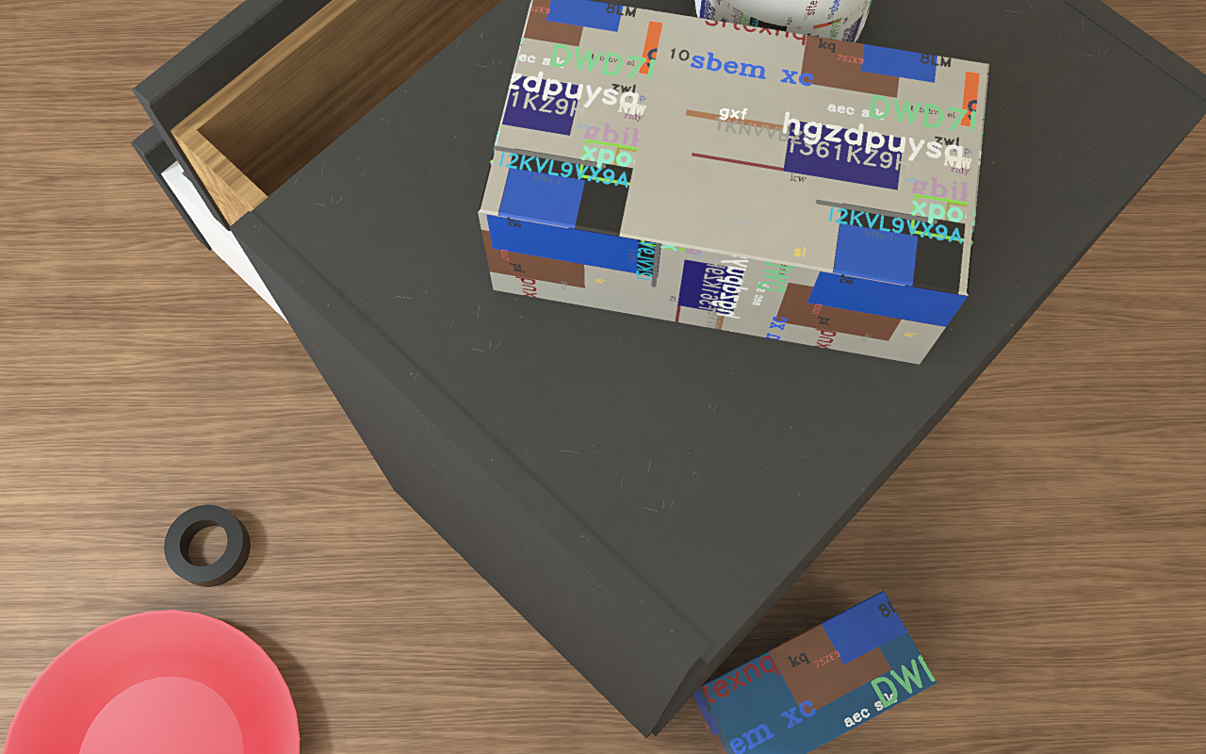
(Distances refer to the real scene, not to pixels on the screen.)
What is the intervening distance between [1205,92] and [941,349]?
16.3 centimetres

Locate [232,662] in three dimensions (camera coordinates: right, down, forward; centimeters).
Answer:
(-24.3, 18.7, 78.6)

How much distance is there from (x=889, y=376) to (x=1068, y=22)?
0.180 metres

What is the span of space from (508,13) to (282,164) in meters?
0.154

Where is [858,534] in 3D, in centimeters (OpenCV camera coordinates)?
(17.7, 10.9, 83.1)

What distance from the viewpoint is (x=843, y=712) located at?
71.0cm

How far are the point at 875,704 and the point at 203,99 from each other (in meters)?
0.498

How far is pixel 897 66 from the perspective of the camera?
0.417 meters

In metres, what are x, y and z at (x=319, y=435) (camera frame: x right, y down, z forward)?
(-0.202, 0.042, 0.854)

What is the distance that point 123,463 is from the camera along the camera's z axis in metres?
0.847

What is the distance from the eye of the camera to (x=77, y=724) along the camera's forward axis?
30.68 inches

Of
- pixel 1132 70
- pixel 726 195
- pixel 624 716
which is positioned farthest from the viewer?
pixel 624 716

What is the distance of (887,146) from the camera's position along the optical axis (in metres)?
0.406

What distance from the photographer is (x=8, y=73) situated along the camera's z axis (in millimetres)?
957

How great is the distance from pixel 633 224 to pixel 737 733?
16.18 inches

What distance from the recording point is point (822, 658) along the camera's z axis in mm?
721

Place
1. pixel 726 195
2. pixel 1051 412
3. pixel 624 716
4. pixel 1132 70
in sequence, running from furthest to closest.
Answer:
pixel 1051 412 → pixel 624 716 → pixel 1132 70 → pixel 726 195

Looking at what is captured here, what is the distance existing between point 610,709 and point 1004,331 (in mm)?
438

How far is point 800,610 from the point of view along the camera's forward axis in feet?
2.667

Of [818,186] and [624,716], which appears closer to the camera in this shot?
[818,186]

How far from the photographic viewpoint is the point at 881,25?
499mm

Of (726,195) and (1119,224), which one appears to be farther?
(1119,224)

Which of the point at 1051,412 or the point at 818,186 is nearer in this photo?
the point at 818,186
